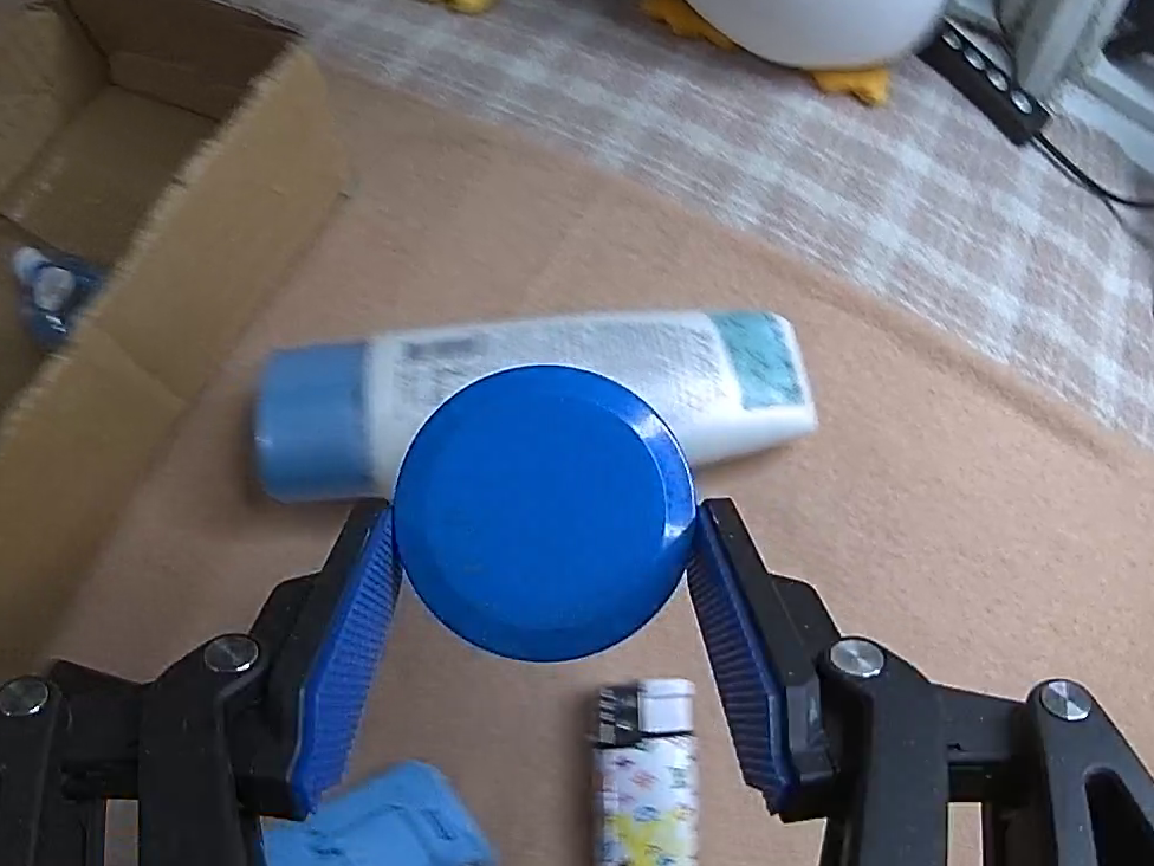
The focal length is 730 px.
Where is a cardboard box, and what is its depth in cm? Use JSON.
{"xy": [154, 133], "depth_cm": 26.1}
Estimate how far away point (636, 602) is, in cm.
10.7
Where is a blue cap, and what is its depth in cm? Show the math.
Location: (540, 501)
Opposite edges: (438, 619), (649, 408)
Apparent size = √((649 − 438)² + (619 − 408)²) = 298 px
True size ≈ 4.8 cm
Distance = focal length × true size ÷ apparent size = 730 × 4.8 ÷ 298 = 11.8 cm
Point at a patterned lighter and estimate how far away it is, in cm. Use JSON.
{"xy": [646, 725], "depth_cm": 15.1}
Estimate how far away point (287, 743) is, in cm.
6.3
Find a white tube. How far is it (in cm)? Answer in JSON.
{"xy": [337, 411], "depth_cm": 17.4}
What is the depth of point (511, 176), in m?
0.244
